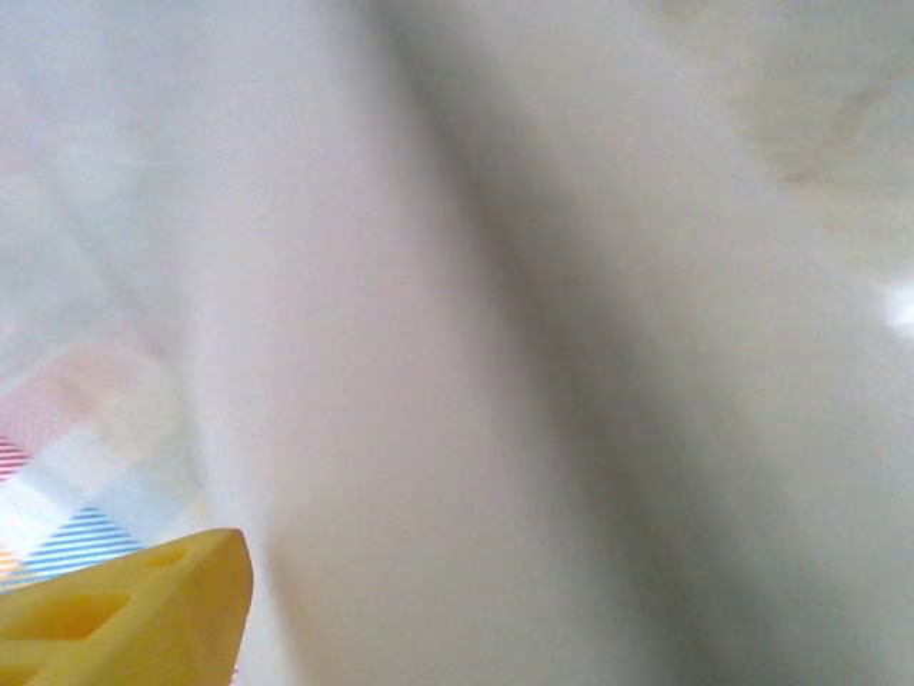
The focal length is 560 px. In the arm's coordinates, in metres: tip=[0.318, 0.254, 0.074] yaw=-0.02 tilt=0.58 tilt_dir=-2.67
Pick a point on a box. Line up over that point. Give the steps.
Box: at (500, 359)
Going straight down, the gripper lands at: (586, 345)
Error right in the picture ~ -0.020 m
Error up in the picture ~ -0.010 m
Picture right, in the arm's axes = (cos(yaw), sin(yaw)) = (cos(-0.02), sin(-0.02)) = (1.000, -0.020)
Picture up, in the arm's axes = (-sin(yaw), cos(yaw)) = (0.020, 1.000)
Move = error right * picture right + error up * picture up = -0.020 * (1.000, -0.020) + (-0.010) * (0.020, 1.000) = (-0.020, -0.010) m
Target = tip + move = (0.318, 0.254) + (-0.020, -0.010) = (0.298, 0.244) m
Length of the move = sqrt((-0.020)**2 + (-0.010)**2) = 0.022 m
Lined up before moving (within 0.02 m)? 0.022 >= 0.02, so no
